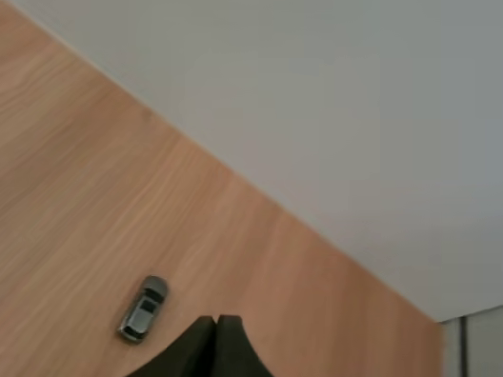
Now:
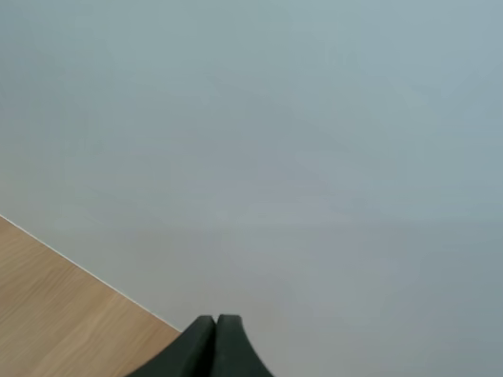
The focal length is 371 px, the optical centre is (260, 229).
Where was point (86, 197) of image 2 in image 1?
out of view
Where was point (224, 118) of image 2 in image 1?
out of view
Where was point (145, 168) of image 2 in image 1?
out of view
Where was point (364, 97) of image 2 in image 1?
out of view
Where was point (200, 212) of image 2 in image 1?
out of view
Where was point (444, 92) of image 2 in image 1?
out of view
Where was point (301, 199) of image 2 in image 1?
out of view
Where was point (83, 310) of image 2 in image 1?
[10, 47]
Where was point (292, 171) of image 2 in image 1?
out of view
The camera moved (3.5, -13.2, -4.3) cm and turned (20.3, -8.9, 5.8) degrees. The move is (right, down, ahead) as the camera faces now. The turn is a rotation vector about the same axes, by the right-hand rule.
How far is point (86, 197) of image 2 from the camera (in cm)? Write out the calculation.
Same point in image 1: out of view, so can't triangulate
Depth by eye ≈ 47.2 cm
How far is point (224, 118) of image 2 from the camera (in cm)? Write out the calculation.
Same point in image 1: out of view, so can't triangulate
Depth by eye ≈ 33.6 cm
